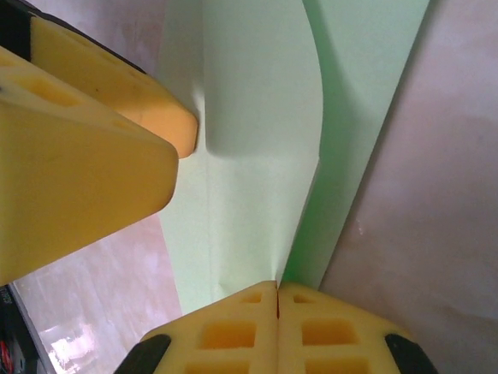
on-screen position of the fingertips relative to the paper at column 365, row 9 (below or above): below
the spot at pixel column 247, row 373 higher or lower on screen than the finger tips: lower
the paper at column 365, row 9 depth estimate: 3.0 inches
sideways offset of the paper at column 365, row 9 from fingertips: right by 0.8 inches
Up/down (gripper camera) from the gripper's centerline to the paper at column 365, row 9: up
